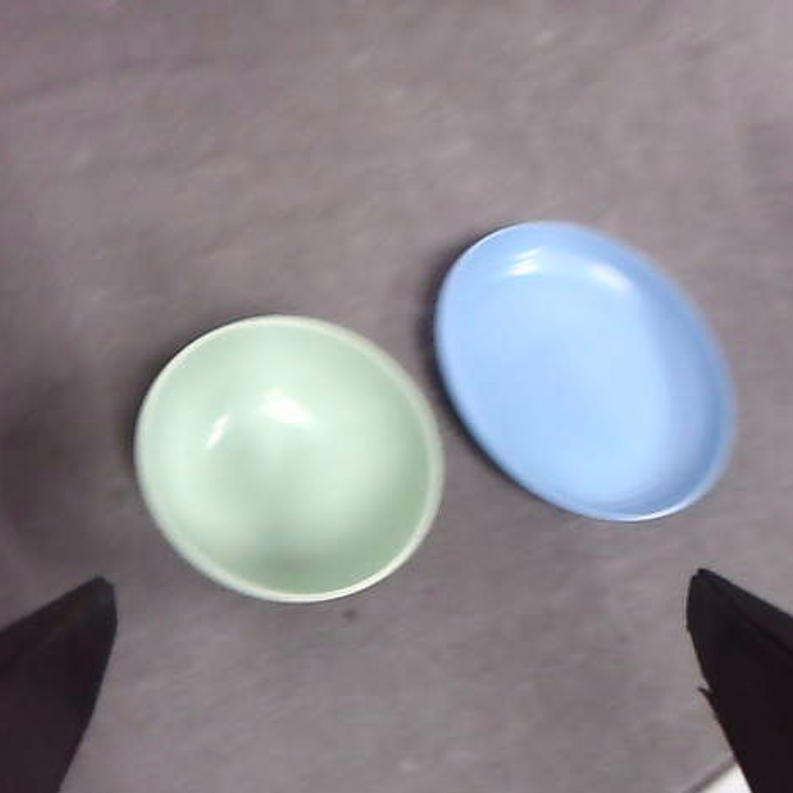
Would the right arm have the shorter reach to the blue plate at x=587, y=374, if arms stood at the photo's left and right edges?
Answer:
Yes.
From the middle of the image, which direction, right or left, should a sideways sweep go so that it meets the blue plate at x=587, y=374 on its way to the border?
Answer:
Right.
